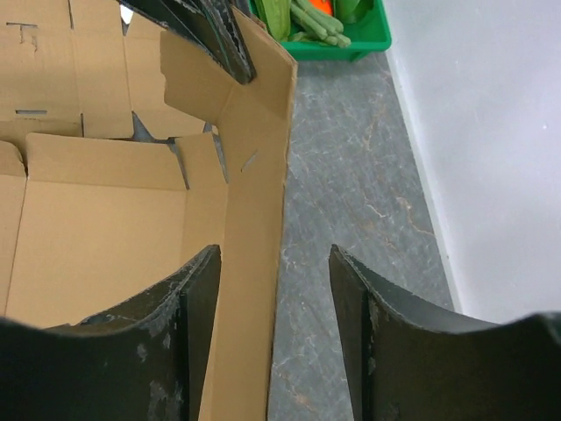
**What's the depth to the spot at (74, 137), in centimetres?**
41 centimetres or so.

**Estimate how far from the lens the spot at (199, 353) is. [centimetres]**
11 centimetres from the camera.

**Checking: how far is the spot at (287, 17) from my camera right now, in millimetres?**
It's roughly 496 millimetres from the lens.

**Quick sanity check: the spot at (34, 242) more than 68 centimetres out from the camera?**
no

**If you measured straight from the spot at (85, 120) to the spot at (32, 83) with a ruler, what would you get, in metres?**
Approximately 0.07 metres.

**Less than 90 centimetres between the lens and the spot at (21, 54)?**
yes

